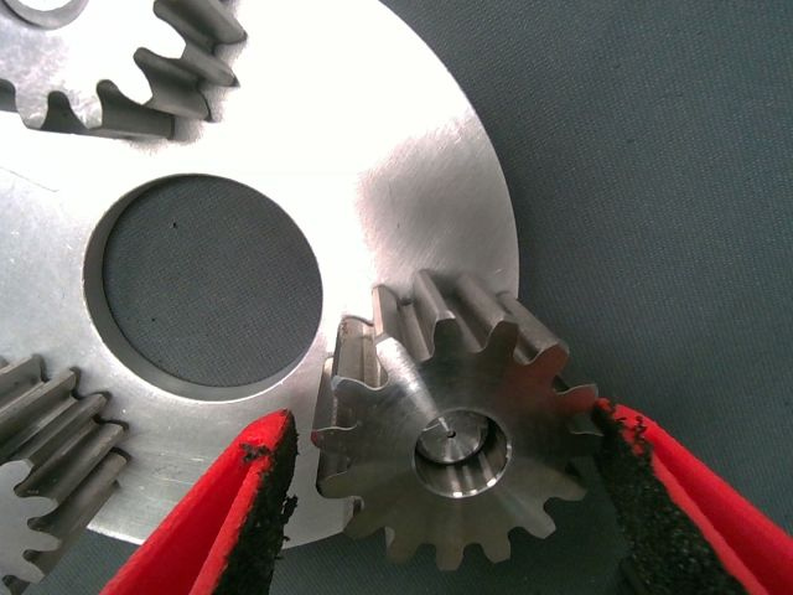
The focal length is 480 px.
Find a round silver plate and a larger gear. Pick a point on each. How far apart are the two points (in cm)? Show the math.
Round silver plate: at (345, 123), depth ≈ 9.4 cm
Larger gear: at (450, 434), depth ≈ 8.7 cm
Offset in the image plane ≈ 6.3 cm
Depth offset = 9.4 − 8.7 = 0.7 cm
Straight-line distance = √(offset in the image plane² + depth offset²) = √(6.3² + 0.7²) = 6.3 cm
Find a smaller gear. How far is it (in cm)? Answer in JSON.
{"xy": [62, 464], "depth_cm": 9.1}
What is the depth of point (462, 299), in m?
0.092
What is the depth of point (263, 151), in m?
0.095
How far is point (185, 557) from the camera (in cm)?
6.2
